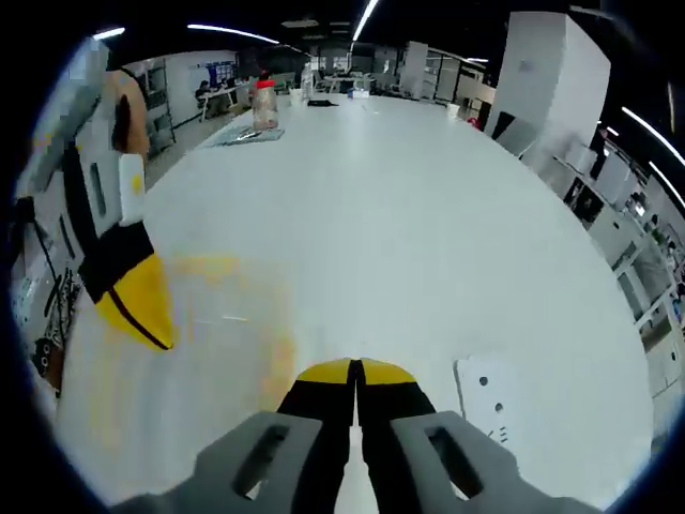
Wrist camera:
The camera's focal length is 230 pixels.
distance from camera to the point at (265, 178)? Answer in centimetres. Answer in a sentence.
The point at (265, 178) sits about 36.6 cm away.
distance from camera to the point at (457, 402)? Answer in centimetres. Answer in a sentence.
The point at (457, 402) sits about 15.6 cm away.
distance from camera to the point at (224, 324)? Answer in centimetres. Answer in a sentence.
The point at (224, 324) sits about 18.5 cm away.
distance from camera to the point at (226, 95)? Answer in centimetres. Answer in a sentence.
The point at (226, 95) sits about 320.0 cm away.
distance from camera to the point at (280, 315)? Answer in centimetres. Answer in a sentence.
The point at (280, 315) sits about 20.1 cm away.
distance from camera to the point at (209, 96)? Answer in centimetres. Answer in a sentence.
The point at (209, 96) sits about 293.4 cm away.
